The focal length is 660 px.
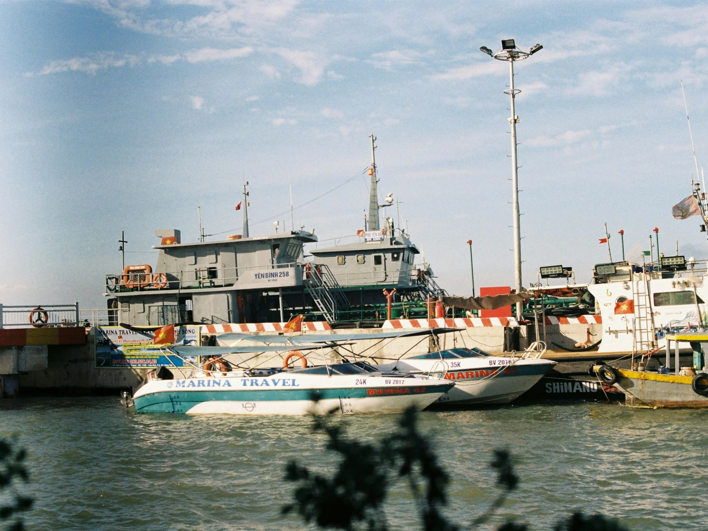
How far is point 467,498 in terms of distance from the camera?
11.6 metres

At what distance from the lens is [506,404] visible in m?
21.3

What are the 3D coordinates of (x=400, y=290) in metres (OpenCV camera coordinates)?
(2.17, 1.18, 31.19)

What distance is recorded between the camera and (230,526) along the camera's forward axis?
10.6m

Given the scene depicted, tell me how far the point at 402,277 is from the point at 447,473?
1060 inches

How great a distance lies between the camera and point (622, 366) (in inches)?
837

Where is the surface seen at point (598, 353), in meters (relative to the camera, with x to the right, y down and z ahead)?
(8.15, 2.93, 22.26)

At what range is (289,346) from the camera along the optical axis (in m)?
21.9

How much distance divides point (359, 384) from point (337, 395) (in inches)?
31.3

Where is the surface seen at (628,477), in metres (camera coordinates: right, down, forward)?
(5.19, 4.01, 12.62)

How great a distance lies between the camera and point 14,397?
27.0 metres

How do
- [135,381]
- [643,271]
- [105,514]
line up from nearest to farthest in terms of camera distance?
[105,514], [643,271], [135,381]

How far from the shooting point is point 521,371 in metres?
20.9

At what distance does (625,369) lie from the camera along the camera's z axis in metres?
21.1

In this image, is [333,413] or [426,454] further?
[333,413]

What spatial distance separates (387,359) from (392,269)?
716cm

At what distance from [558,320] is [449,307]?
462 cm

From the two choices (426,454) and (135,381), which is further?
(135,381)

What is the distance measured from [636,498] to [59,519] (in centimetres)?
980

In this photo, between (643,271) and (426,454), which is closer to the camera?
(426,454)

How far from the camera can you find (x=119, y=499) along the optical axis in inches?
476

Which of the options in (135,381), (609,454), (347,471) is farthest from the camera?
(135,381)

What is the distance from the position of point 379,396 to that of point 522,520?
960 centimetres
